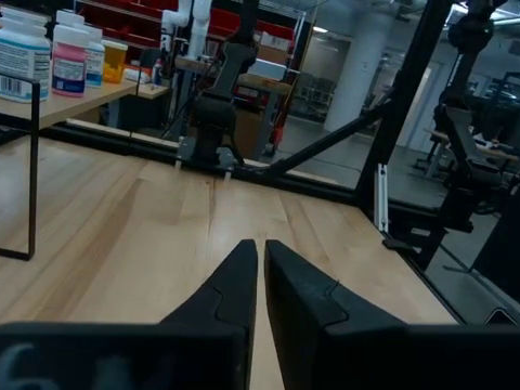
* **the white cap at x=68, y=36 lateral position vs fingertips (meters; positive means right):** -0.207
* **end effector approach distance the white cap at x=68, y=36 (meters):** 0.358
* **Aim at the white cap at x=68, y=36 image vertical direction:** up
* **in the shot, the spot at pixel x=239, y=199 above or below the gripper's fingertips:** above
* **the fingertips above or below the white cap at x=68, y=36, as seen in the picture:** below
